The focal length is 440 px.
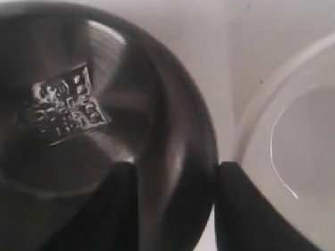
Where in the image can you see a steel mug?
[55, 107]

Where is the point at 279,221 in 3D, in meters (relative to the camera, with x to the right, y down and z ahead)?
(0.022, 0.019, 0.088)

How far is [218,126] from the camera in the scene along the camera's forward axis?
7.39 inches

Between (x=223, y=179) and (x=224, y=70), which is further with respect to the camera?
(x=224, y=70)

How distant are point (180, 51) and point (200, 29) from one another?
0.041ft

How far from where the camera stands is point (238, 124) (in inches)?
7.45

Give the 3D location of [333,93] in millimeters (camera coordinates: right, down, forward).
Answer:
(74, -14, 194)

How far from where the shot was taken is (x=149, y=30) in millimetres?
174

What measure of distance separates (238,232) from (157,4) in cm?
10.9

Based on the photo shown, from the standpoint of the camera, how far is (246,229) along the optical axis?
0.086 m

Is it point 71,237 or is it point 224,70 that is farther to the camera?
point 224,70

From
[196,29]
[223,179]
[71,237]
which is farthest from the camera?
[196,29]

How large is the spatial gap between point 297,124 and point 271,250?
0.407 feet

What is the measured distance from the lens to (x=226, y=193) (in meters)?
0.101

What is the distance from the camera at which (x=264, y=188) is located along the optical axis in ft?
0.648

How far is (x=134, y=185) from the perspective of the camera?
107 mm

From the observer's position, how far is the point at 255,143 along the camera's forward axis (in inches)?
7.57
